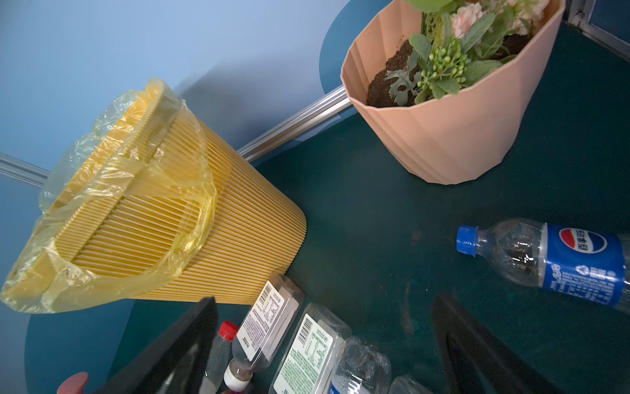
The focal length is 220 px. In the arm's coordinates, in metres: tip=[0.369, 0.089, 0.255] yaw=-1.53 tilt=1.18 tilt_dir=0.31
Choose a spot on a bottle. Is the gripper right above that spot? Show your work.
Bottle: pixel (567, 260)
Where the gripper would land: (426, 335)
Offset right in the image ≈ 0.136 m
Offset up in the image ≈ 0.041 m
Image right, in the arm's axes = (cos(yaw), sin(yaw)) = (cos(-1.53), sin(-1.53)) = (0.041, -0.999)
Image up, in the arm's axes = (-sin(yaw), cos(yaw)) = (0.999, 0.041)
Move = offset right · image right + offset up · image up = 0.136 · (0.041, -0.999) + 0.041 · (0.999, 0.041) = (0.047, -0.134) m
New position = tip + move = (0.369, 0.089) + (0.047, -0.134) = (0.416, -0.045) m
Length of the move = √(0.047² + (-0.134)²) = 0.142 m
Lined up (within 0.02 m)? 0.142 ≥ 0.02, so no
